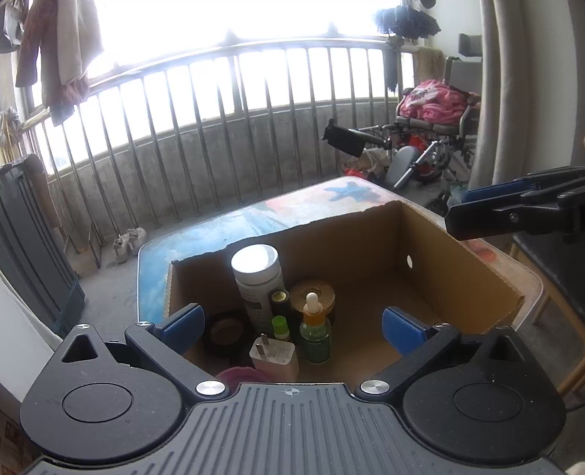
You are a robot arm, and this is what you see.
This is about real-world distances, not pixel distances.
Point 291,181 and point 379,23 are 124 cm apart.
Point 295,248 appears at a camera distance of 34 cm.
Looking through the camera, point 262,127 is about 166 cm away.
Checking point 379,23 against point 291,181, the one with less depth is point 379,23.
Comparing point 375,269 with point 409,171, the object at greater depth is point 409,171.
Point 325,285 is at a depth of 33 cm.
